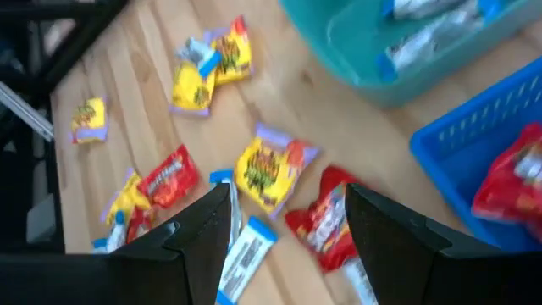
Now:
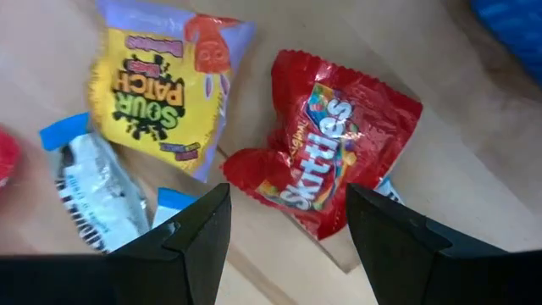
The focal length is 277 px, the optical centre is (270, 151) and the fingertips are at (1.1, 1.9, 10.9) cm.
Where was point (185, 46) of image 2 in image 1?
[285, 151]
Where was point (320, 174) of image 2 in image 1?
[329, 230]
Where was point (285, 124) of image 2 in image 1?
[319, 199]
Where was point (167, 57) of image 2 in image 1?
[276, 154]
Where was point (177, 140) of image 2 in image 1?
[267, 194]
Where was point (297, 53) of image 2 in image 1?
[337, 166]
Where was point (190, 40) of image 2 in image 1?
[288, 149]
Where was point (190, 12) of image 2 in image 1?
[292, 137]
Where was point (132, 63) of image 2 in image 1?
[260, 153]
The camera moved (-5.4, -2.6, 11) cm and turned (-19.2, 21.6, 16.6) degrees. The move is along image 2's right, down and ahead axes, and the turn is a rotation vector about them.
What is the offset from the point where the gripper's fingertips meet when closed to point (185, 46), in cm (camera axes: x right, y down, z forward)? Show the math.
Same point in image 1: (285, 151)
Lens distortion: small
With the camera's turn undone = (285, 151) rotated by (19.2, -21.6, -16.6) degrees = (160, 64)
Disparity in x = 160 - 185 = -25 px
Pixels from centre = 160 - 270 = -110 px
Depth = (focal length * move right - pixels from centre * move ahead) / disparity = (277 * (-5.4) - (-110) * 11) / (-25) = (-1495.8 - (-1210)) / (-25) = -285.8 / (-25) = 11.4 cm
Right of the camera = (x - centre x) * depth / focal length = (185 - 270) * 11.4 / 277 = -3.5 cm
Down from the camera = (y - centre y) * depth / focal length = (46 - 151) * 11.4 / 277 = -4.3 cm
Offset = (right, down, depth) - fingertips = (-3.5, -4.3, 11.4) - (1.1, 1.9, 10.9) = (-4.6, -6.2, 0.5) cm
Would closing now pinch that exact spot? no
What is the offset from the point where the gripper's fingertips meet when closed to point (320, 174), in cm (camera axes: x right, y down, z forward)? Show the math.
Same point in image 1: (329, 230)
Lens distortion: small
With the camera's turn undone = (329, 230) rotated by (19.2, -21.6, -16.6) degrees = (230, 131)
Disparity in x = 230 - 320 = -90 px
Pixels from centre = 230 - 270 = -40 px
Depth = (focal length * move right - pixels from centre * move ahead) / disparity = (277 * (-5.4) - (-40) * 11) / (-90) = (-1495.8 - (-440)) / (-90) = -1055.8 / (-90) = 11.7 cm
Right of the camera = (x - centre x) * depth / focal length = (320 - 270) * 11.7 / 277 = 2.1 cm
Down from the camera = (y - centre y) * depth / focal length = (174 - 151) * 11.7 / 277 = 1.0 cm
Offset = (right, down, depth) - fingertips = (2.1, 1.0, 11.7) - (1.1, 1.9, 10.9) = (1.0, -0.9, 0.8) cm
Would closing now pinch that exact spot? maybe
